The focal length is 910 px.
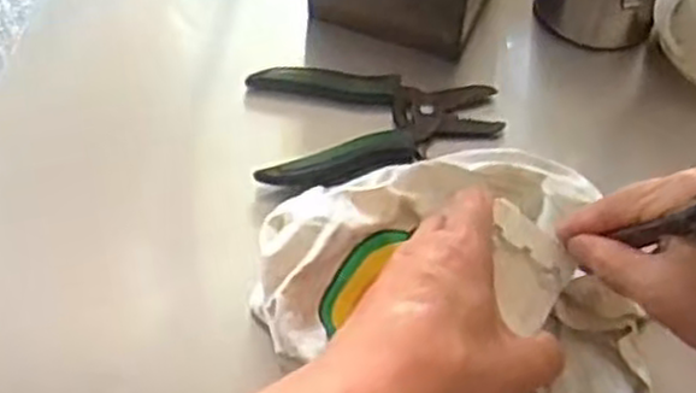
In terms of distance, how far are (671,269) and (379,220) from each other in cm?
18.0

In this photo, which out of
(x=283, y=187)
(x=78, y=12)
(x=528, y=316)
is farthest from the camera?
(x=78, y=12)

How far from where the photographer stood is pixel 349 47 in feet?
2.131

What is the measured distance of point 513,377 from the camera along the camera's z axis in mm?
411

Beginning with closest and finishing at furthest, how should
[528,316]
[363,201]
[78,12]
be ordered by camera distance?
[528,316] < [363,201] < [78,12]

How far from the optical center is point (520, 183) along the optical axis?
55.2 cm

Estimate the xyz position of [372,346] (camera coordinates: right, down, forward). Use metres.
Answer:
(0.011, 0.062, 0.383)

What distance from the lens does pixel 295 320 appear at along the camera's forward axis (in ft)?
1.577

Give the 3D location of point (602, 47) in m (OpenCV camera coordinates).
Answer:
(0.187, -0.109, 0.649)

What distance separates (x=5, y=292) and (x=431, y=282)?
0.261 metres

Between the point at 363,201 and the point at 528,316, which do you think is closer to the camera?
the point at 528,316

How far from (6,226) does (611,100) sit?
432 mm

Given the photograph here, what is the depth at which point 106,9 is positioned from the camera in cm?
67.2

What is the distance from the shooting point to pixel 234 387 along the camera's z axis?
0.516 metres

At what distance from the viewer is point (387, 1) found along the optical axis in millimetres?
610

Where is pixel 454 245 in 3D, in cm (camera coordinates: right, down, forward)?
(5.1, 2.3, 42.7)

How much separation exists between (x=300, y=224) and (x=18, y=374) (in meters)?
0.173

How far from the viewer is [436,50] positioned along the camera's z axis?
63.0 centimetres

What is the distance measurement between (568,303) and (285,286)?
0.156 metres

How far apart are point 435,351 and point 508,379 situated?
0.145 ft

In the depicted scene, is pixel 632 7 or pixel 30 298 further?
pixel 632 7

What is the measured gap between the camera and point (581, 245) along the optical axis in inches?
16.93

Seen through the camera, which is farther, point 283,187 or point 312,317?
point 283,187
